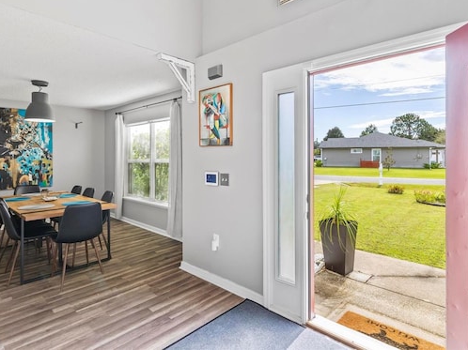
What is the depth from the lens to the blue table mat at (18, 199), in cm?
400.8
